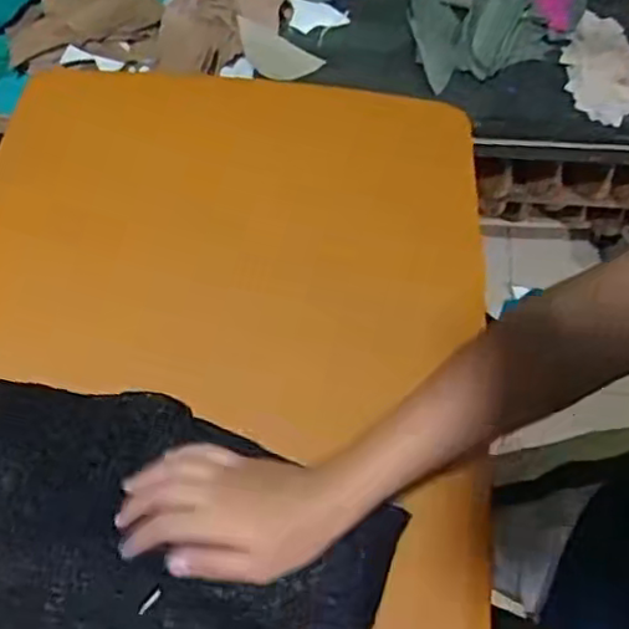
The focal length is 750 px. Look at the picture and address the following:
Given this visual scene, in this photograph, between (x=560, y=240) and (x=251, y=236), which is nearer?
(x=251, y=236)

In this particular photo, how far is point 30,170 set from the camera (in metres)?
0.712

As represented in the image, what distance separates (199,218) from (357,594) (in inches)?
16.40

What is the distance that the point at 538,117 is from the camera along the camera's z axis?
2.930ft

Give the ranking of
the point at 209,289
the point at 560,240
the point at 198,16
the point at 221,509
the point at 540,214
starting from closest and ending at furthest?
the point at 221,509 → the point at 209,289 → the point at 198,16 → the point at 540,214 → the point at 560,240

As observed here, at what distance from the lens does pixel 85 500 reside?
1.631 feet

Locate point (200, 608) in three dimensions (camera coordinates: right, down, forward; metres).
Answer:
(-0.076, 0.196, 0.502)

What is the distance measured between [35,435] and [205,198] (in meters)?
0.339

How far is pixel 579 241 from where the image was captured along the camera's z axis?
1552 mm

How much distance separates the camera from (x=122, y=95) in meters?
0.729

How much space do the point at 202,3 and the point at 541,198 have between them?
581 millimetres

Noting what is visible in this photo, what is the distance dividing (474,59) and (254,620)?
0.710m

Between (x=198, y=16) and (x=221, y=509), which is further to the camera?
(x=198, y=16)

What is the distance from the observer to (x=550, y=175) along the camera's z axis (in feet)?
3.600

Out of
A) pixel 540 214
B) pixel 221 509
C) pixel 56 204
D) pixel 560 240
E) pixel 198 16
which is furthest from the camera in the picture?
pixel 560 240

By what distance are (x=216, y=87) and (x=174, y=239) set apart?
162mm

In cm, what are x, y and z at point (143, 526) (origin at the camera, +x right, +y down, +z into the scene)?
(-10.9, 13.5, 47.5)

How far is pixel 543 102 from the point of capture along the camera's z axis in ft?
2.974

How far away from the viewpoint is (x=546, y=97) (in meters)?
0.912

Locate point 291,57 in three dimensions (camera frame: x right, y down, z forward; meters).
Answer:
(-0.028, -0.315, 0.908)

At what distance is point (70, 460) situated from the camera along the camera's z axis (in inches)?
19.73

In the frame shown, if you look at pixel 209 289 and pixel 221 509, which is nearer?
pixel 221 509

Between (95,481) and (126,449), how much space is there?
3.0cm
